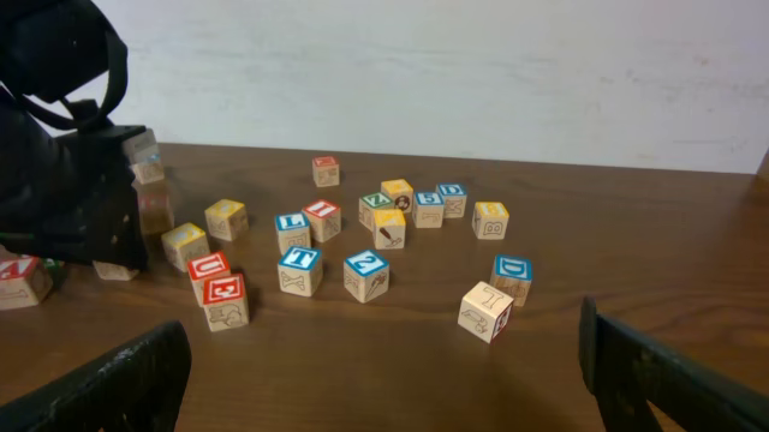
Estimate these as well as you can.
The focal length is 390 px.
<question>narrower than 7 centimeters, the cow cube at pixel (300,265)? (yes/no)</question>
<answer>Yes</answer>
